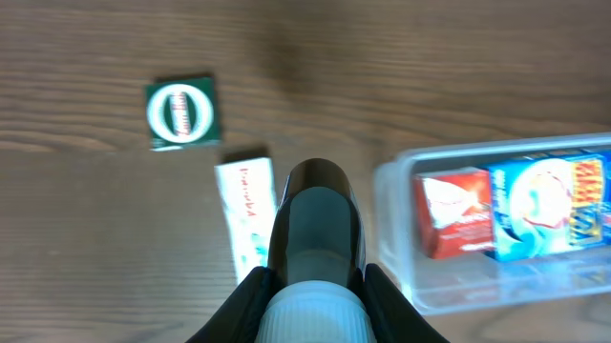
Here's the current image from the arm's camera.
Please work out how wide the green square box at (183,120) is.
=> 2.5 inches
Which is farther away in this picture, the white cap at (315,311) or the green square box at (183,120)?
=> The green square box
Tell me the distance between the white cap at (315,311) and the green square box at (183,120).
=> 10.4 inches
